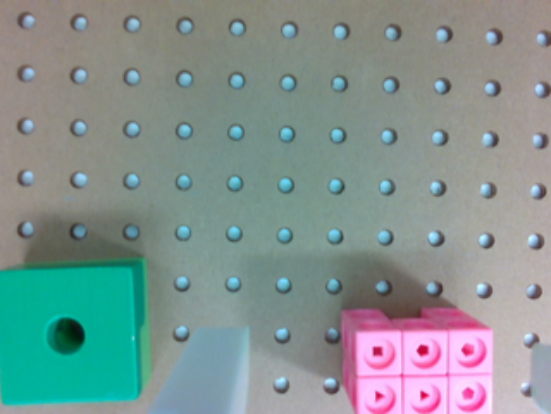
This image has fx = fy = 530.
Along the viewing direction, how far away is the spot at pixel (x=30, y=345) (inches)? -> about 9.2 inches
Say the depth of the spot at pixel (x=9, y=328). (Unit: inches) -> about 9.1 inches
Is the spot at pixel (x=377, y=104) out past 25 inches from the camera? -> nope
How far from the camera would you say the spot at pixel (x=92, y=56) is (inches)? -> about 10.2 inches
Not the pixel distance, the real one: how far is the spot at pixel (x=293, y=81) from the spot at pixel (x=30, y=345) (inches)? -> about 6.8 inches
How far into the scene is the spot at pixel (x=293, y=81), counting from the camera (inches)? -> about 10.4 inches
